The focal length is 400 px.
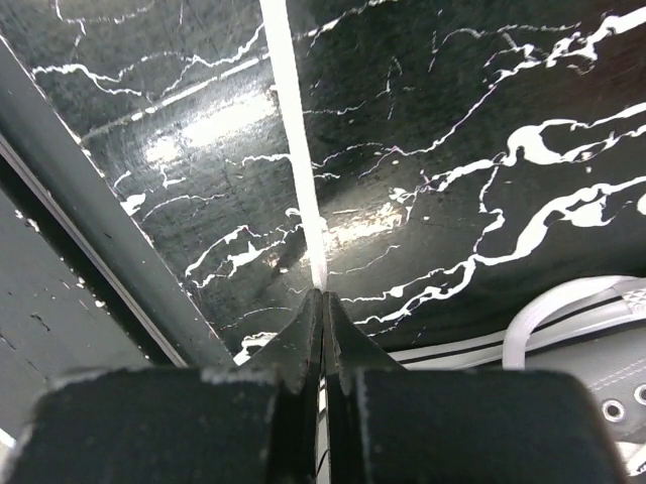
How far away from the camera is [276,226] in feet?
0.618

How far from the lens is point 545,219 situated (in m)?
0.188

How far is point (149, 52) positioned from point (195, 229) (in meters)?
0.077

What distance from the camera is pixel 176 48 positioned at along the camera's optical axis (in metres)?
0.152

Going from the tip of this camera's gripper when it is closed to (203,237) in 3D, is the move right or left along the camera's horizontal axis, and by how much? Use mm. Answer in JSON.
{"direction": "left", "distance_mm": 58}

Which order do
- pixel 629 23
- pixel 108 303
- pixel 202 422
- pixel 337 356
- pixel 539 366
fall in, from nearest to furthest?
pixel 202 422
pixel 337 356
pixel 629 23
pixel 539 366
pixel 108 303

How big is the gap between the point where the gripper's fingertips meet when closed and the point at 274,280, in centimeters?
6.0

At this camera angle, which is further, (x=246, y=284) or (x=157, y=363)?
(x=157, y=363)

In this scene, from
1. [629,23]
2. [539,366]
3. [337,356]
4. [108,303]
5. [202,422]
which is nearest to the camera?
[202,422]

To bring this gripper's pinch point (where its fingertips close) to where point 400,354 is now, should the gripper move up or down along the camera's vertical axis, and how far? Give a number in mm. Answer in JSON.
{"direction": "down", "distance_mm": 42}

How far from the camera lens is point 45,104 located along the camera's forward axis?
16.2 cm

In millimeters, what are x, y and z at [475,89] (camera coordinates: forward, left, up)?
(160, -60, 64)

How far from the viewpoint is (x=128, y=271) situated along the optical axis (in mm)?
202

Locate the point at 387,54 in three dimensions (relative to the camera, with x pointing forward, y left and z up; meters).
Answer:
(0.153, -0.023, 0.075)

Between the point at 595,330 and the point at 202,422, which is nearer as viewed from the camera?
the point at 202,422

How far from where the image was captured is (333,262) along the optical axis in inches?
7.80

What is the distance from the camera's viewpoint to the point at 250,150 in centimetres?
17.1

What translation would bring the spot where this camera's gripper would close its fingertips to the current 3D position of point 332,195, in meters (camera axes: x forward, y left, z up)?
(0.032, -0.004, 0.043)

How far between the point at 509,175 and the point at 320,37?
0.332ft

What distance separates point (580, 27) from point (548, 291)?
122mm

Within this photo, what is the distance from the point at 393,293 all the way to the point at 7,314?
204 mm

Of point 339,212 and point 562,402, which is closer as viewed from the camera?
point 562,402

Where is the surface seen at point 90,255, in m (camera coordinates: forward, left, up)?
(0.199, 0.120, -0.005)

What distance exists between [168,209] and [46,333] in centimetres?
10.7

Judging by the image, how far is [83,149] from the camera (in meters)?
0.170

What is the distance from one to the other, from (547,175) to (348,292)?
0.109 m

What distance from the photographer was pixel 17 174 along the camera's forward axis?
17.9 centimetres
